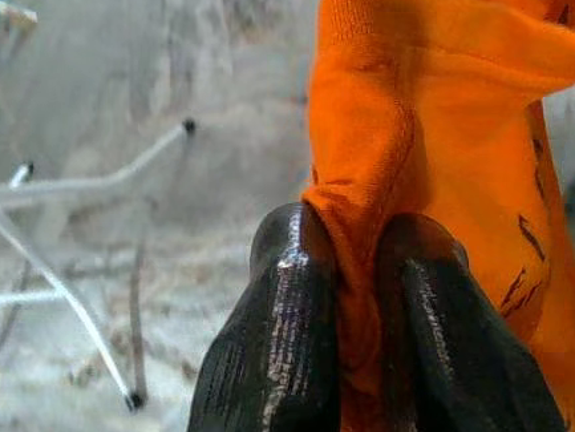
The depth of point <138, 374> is 99 cm.
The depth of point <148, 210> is 112 cm.
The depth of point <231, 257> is 98 cm.
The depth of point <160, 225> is 110 cm.
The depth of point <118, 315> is 106 cm.
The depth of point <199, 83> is 119 cm.
